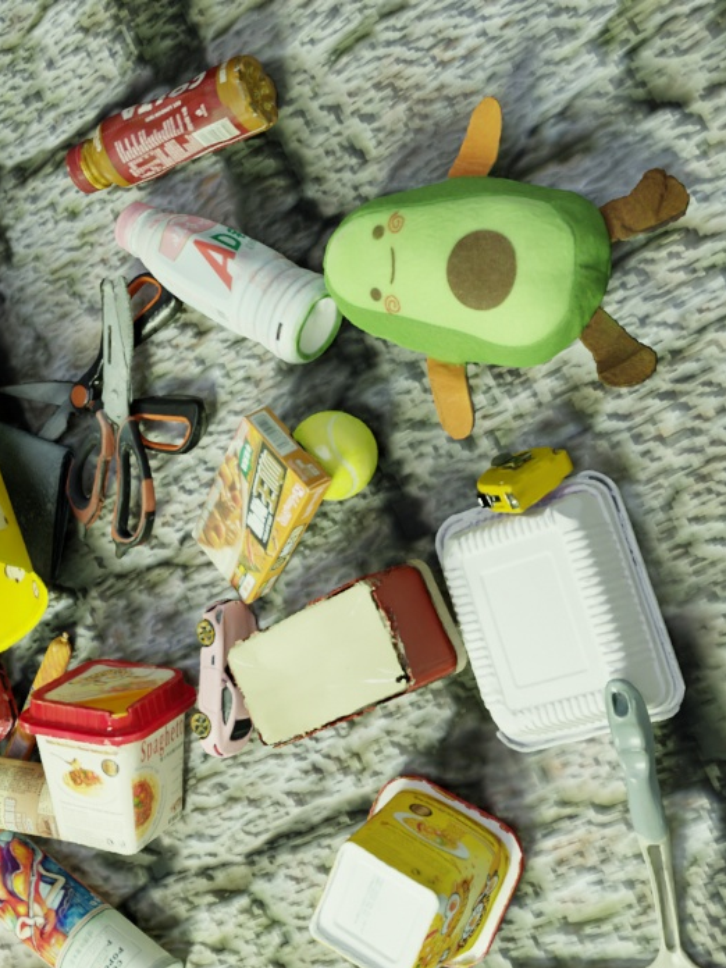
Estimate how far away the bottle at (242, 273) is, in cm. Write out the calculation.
Opposite edges: (119, 214), (334, 337)
Actual size ≈ 18.8 cm
Size in the image = √((334 - 119)² + (337 - 214)²) = 248 px
Focal length ≈ 1280 px
Distance from the camera = focal length · actual size / size in the image = 1280 · 18.8 / 248 = 97.0 cm
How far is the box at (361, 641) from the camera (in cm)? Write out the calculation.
Opposite edges: (244, 701), (449, 610)
Actual size ≈ 15.8 cm
Size in the image = √((449 - 244)² + (701 - 610)²) = 224 px
Distance from the camera = focal length · actual size / size in the image = 1280 · 15.8 / 224 = 90.3 cm
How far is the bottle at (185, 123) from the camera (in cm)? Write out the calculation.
Opposite edges: (71, 179), (273, 82)
Actual size ≈ 17.4 cm
Size in the image = √((273 - 71)² + (179 - 82)²) = 224 px
Distance from the camera = focal length · actual size / size in the image = 1280 · 17.4 / 224 = 99.4 cm
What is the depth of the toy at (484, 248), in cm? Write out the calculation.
Opposite edges: (434, 404), (684, 185)
Actual size ≈ 22.2 cm
Size in the image = √((684 - 434)² + (404 - 185)²) = 332 px
Distance from the camera = focal length · actual size / size in the image = 1280 · 22.2 / 332 = 85.6 cm
